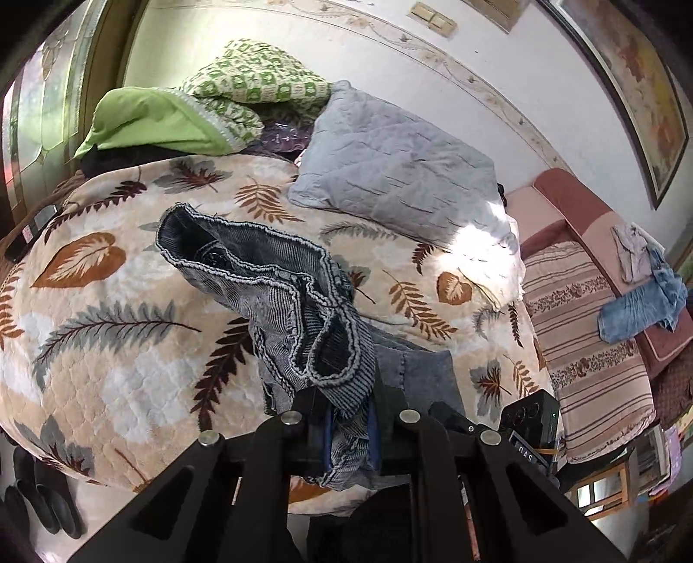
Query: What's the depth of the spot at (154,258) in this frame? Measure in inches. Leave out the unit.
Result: 11.9
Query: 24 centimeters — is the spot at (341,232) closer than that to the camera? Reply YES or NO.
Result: NO
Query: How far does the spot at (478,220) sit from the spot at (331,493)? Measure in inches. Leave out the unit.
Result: 27.2
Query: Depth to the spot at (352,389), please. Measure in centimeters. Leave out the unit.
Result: 9.0
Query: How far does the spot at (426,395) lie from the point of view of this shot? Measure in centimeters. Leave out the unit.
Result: 34.6
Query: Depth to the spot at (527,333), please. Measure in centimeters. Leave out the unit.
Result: 64.4
